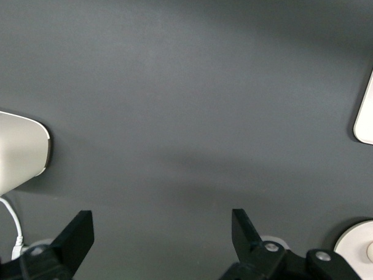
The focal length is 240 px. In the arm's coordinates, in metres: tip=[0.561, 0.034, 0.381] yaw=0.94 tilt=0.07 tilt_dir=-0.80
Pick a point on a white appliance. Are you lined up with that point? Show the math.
White appliance: at (10, 153)
Spot straight below the gripper: (175, 136)
Offset right in the picture ≈ -0.277 m
Offset up in the picture ≈ 0.002 m
Picture right, in the arm's axes = (cos(yaw), sin(yaw)) = (cos(0.94), sin(0.94)) = (0.590, 0.808)
Picture up, in the arm's axes = (-sin(yaw), cos(yaw)) = (-0.808, 0.590)
Move = offset right × picture right + offset up × picture up = -0.277 × (0.590, 0.808) + 0.002 × (-0.808, 0.590) = (-0.165, -0.223) m
New position = tip + move = (0.561, 0.034) + (-0.165, -0.223) = (0.396, -0.189) m
Length of the move = √((-0.165)² + (-0.223)²) = 0.277 m
Lined up (within 0.02 m)? 0.277 ≥ 0.02, so no
